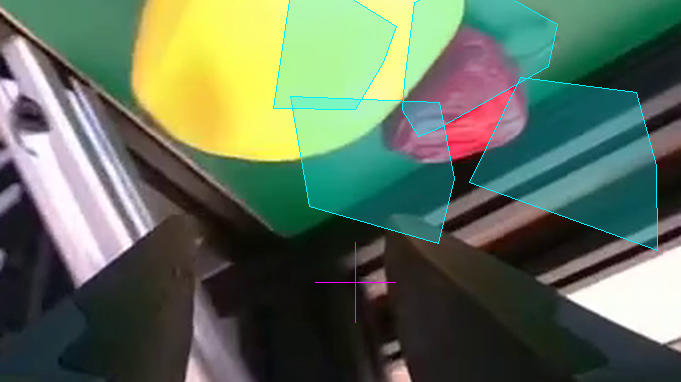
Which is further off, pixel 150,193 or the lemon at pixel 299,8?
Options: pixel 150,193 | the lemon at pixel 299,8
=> pixel 150,193
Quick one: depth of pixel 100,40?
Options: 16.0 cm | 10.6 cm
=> 16.0 cm
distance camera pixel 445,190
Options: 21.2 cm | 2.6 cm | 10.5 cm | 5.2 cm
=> 21.2 cm
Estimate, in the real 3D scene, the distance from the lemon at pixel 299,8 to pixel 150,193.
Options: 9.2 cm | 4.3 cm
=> 9.2 cm
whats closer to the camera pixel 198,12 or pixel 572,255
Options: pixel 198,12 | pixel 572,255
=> pixel 198,12
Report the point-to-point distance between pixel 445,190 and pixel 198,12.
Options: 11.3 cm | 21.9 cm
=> 11.3 cm
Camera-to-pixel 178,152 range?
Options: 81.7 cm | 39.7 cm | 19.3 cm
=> 19.3 cm
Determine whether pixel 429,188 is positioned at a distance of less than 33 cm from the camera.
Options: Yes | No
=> Yes
